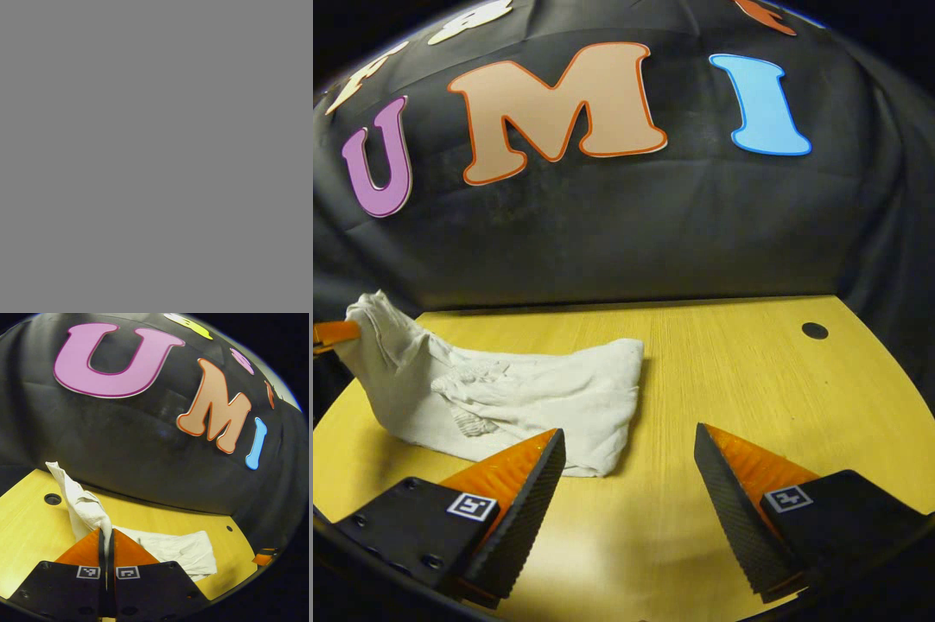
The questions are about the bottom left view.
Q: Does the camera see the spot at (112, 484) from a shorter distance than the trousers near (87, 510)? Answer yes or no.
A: No
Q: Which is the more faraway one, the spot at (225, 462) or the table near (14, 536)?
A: The spot at (225, 462)
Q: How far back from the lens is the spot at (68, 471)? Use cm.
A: 36.6cm
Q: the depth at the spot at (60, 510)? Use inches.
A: 11.2in
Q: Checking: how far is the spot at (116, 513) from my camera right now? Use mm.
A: 398mm
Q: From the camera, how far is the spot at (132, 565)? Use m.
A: 0.071m
